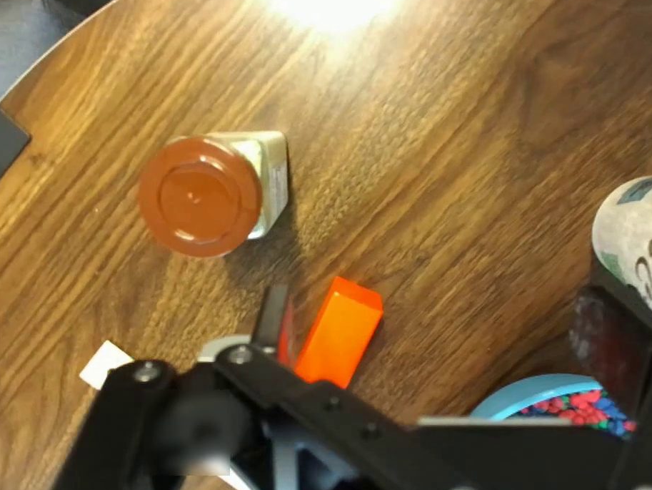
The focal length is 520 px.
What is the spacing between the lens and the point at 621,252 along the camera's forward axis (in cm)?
25.9

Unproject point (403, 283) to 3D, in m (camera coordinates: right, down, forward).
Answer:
(0.046, 0.023, 0.309)

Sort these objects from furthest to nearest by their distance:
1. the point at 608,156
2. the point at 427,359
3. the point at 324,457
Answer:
the point at 427,359, the point at 608,156, the point at 324,457

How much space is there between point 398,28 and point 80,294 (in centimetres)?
23.8

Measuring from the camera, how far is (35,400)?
0.337m

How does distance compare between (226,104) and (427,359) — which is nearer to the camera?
(226,104)

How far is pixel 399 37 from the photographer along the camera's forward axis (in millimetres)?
275

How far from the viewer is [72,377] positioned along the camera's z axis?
0.331 metres

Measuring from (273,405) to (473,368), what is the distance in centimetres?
25.2

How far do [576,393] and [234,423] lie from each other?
236 millimetres

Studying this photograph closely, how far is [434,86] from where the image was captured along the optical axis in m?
0.281

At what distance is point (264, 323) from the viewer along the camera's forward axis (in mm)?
131

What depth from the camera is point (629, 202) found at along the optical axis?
0.867 ft

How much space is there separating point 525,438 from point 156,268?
0.851 feet

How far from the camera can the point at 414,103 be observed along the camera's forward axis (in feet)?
0.930

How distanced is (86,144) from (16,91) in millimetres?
45

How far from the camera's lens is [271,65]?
0.281 meters

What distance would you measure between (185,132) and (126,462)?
9.21 inches

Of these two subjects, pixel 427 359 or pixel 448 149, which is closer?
pixel 448 149

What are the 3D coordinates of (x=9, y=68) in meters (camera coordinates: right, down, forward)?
(-0.541, -0.302, 0.906)

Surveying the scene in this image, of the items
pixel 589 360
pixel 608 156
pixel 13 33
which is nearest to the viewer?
pixel 589 360

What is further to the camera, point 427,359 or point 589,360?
point 427,359

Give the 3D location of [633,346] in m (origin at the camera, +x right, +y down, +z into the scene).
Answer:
(0.075, 0.025, 0.127)
